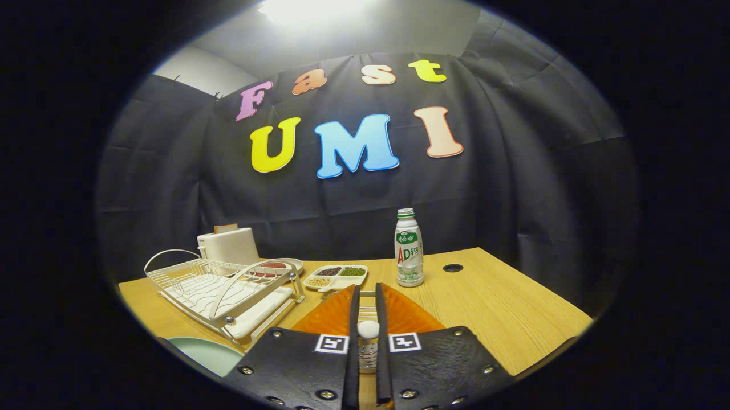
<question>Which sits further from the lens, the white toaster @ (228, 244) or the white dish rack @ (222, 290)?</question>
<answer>The white toaster.</answer>
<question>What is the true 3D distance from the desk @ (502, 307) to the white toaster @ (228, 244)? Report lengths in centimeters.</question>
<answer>Approximately 72.1 cm.</answer>
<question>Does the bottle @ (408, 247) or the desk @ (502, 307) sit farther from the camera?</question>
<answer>The bottle.</answer>
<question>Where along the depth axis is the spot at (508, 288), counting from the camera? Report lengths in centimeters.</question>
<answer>Approximately 26.5 cm.</answer>
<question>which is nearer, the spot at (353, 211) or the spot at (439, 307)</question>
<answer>The spot at (439, 307).</answer>
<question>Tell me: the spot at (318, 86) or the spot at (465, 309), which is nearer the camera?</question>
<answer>The spot at (465, 309).</answer>
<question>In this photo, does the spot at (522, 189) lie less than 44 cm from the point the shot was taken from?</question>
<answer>No.</answer>
